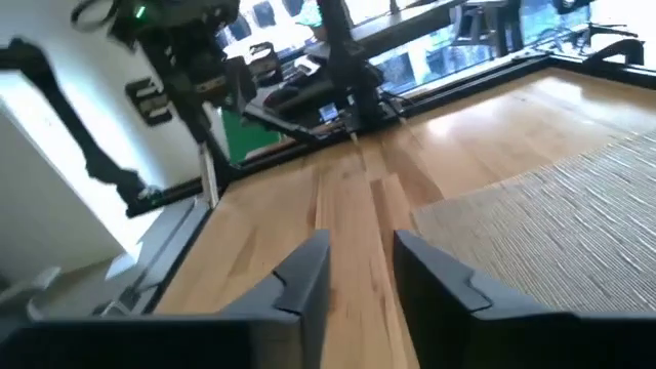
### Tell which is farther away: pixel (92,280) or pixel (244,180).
Pixel (92,280), it's more distant.

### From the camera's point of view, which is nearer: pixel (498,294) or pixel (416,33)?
Pixel (498,294), I think.

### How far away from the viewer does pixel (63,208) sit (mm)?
Roughly 2589 mm.

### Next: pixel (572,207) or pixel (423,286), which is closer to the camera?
I'd say pixel (423,286).

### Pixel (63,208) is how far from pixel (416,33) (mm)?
Just about 2904 mm.

